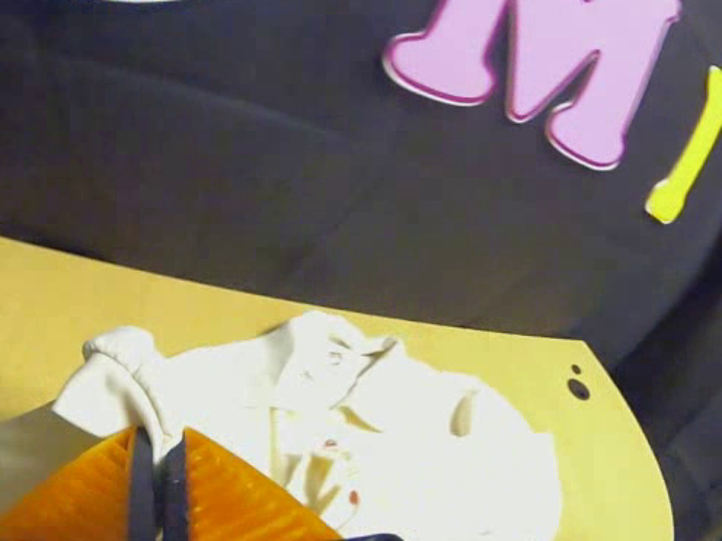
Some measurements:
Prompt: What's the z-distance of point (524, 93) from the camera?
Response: 41.7 cm.

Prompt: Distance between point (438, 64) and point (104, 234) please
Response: 39.0 cm.

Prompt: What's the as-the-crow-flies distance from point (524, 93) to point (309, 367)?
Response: 37.9 cm.

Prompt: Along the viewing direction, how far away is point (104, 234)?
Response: 43.6 cm.

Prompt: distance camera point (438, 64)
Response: 37.3 cm.

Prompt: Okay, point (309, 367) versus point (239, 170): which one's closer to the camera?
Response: Point (239, 170).

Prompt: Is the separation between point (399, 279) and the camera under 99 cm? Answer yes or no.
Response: Yes.

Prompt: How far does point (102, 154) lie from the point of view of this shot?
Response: 36.0 cm.

